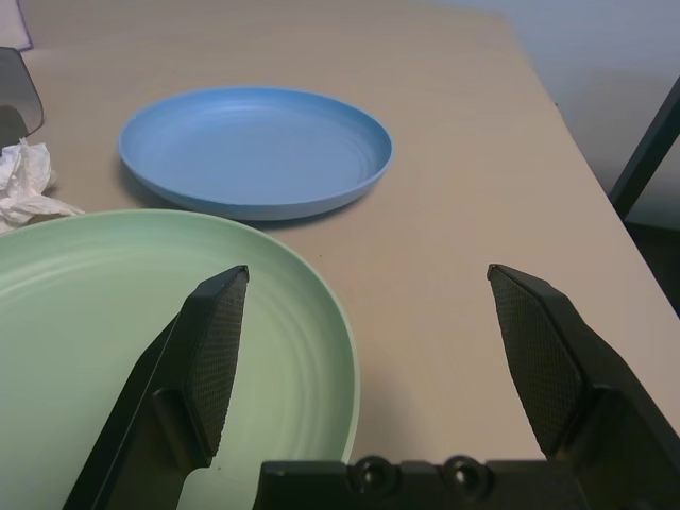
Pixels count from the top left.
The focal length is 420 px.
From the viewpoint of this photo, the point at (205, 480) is 144 millimeters away.
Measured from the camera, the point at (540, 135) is 412 millimeters away.
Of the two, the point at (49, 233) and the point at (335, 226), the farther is the point at (335, 226).
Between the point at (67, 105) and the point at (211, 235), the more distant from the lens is the point at (67, 105).
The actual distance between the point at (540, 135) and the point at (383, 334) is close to 314 millimeters.
